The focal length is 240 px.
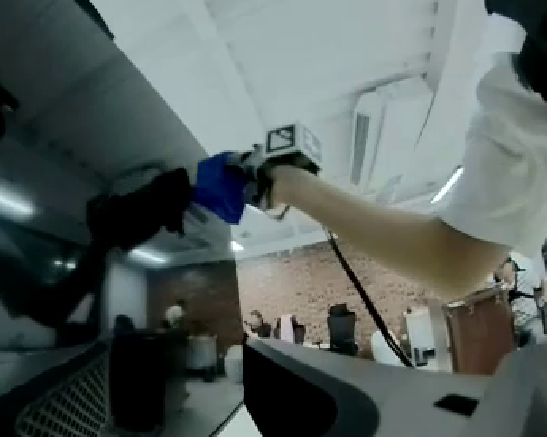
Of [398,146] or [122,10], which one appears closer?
[122,10]

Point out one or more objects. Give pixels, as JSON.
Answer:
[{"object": "cloth", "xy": [221, 187]}]

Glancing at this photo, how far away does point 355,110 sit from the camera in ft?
7.667

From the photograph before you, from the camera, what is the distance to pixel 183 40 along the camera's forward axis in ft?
4.403

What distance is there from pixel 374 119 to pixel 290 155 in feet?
7.741

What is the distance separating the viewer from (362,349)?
4.181m

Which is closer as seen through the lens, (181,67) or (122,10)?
(122,10)

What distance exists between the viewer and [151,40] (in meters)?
1.245

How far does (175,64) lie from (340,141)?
212.3cm

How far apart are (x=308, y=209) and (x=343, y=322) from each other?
3.901 metres

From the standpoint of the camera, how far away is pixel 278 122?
2.434m

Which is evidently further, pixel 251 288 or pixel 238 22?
pixel 251 288

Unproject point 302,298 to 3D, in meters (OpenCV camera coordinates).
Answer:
(0.603, 1.549, 4.739)

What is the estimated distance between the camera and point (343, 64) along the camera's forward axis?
197.1 centimetres

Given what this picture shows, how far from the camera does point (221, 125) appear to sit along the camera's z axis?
221.0cm

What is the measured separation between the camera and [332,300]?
4688 mm

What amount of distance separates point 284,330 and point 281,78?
3286mm

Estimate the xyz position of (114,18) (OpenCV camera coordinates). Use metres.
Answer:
(-0.860, -1.296, 1.002)
